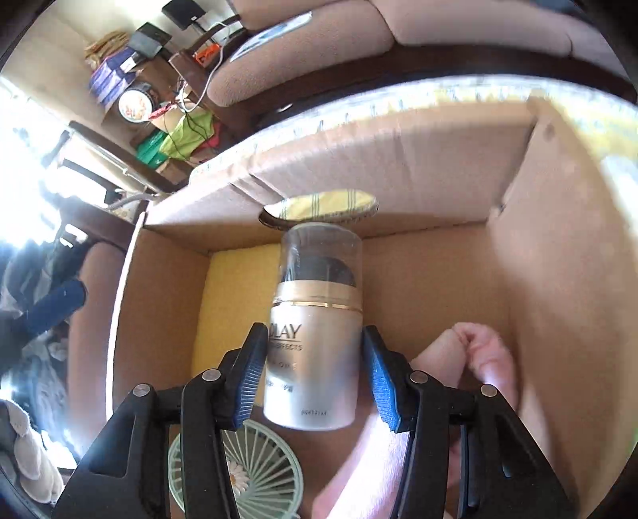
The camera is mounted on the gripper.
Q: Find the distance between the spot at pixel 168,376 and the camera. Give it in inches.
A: The camera is 5.3 in from the spot at pixel 168,376.
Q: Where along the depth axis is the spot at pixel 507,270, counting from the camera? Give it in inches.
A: It's about 3.9 in away.
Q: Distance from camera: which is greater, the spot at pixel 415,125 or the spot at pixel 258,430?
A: Looks like the spot at pixel 258,430.
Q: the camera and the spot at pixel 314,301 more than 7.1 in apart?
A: nope
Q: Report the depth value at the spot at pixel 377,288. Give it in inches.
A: About 5.6 in.
